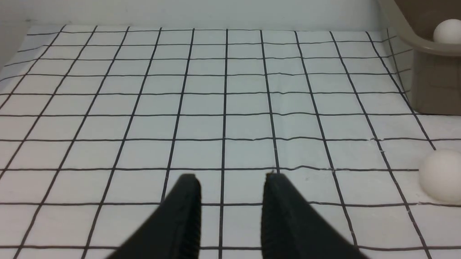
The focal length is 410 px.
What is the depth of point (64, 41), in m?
0.527
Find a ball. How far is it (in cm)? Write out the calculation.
Pixel: (447, 172)
Edge pixels: (448, 150), (448, 201)
Span in the image = 201 - 150 = 51 px
Actual span ≈ 4.0 cm
Distance = focal length × actual span / span in the image = 410 × 4.0 / 51 = 32.2 cm
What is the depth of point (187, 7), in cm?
57.4
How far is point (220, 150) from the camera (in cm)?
36.6
